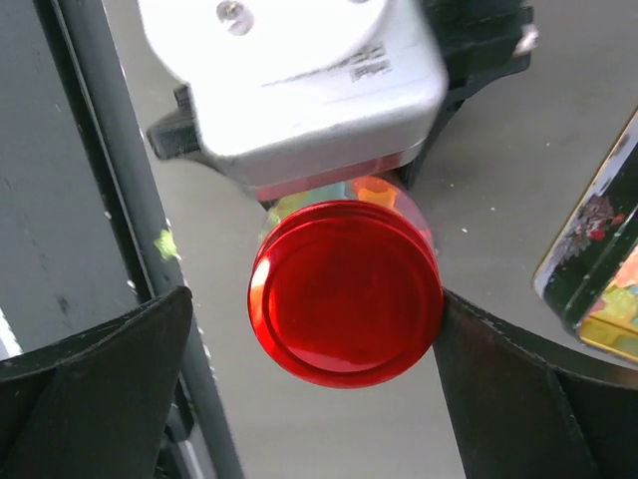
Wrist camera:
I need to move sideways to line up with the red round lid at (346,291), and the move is 1.2 centimetres right.
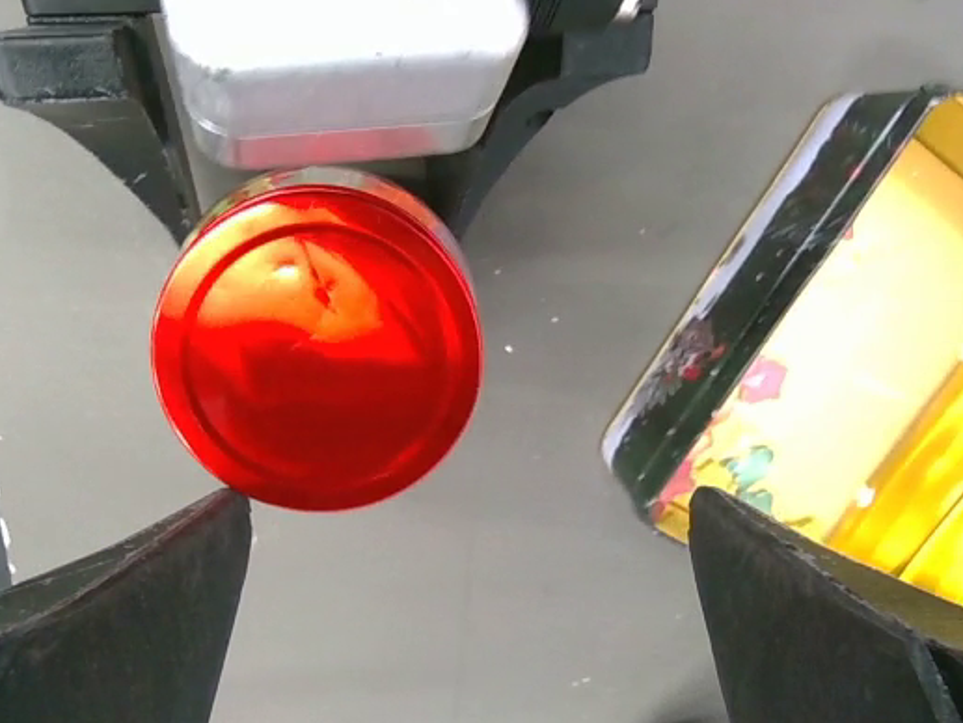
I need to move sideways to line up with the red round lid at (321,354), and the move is 2.6 centimetres left.
